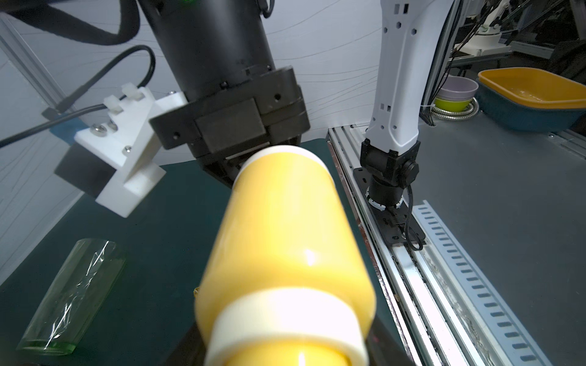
(1) is the surface at (416, 308) further away than 10cm from cam
Solution: Yep
(2) Work out whether the surface at (246, 30) or the surface at (139, 311) is the more distant one.
Solution: The surface at (139, 311)
(3) Please identify which of the surface at (272, 82) and the surface at (503, 187) is nearest the camera.
Solution: The surface at (272, 82)
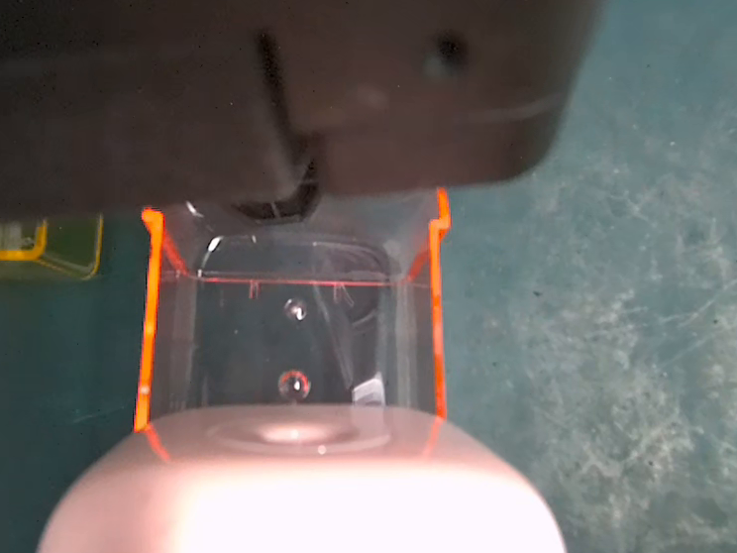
(4) is the surface at (122, 282) further away than 6cm from cam
Solution: Yep
(5) Work out whether the surface at (672, 162) or the surface at (374, 461) is the more distant one.
Solution: The surface at (672, 162)
(6) Please identify which of the surface at (290, 510) and the surface at (518, 429) is nearest the camera.
Solution: The surface at (290, 510)
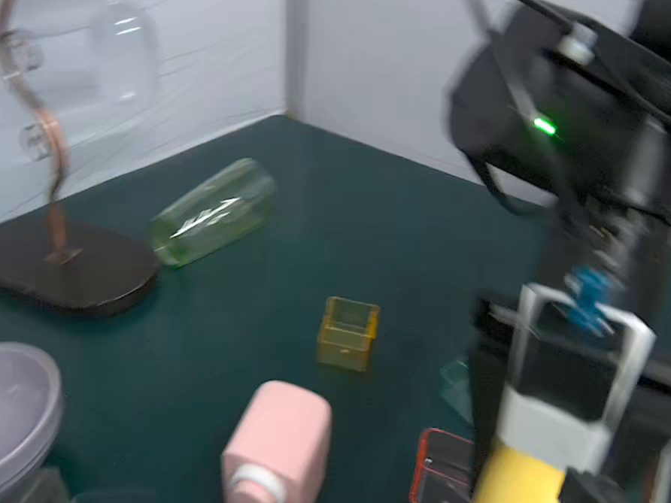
(7) is the surface at (289, 372) further away than 21cm from cam
Solution: Yep
(8) Work out whether the surface at (329, 94) or the surface at (565, 340) is the more distant one.
Solution: The surface at (329, 94)
(9) Please identify which of the surface at (494, 462) and the surface at (205, 496) is nearest the camera.
Solution: The surface at (494, 462)
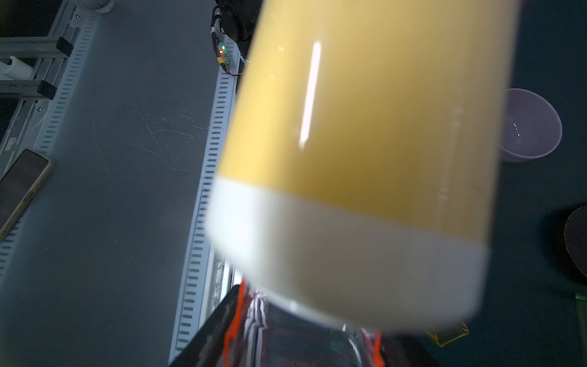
(10) is the surface at (99, 25) further away than 110cm from cam
Solution: Nope
(11) Work out whether the surface at (162, 351) or the surface at (170, 26) is the more distant one.
Solution: The surface at (170, 26)
(12) Please identify which of the surface at (511, 272) and the surface at (235, 264) is nearest the camera.
Solution: The surface at (235, 264)
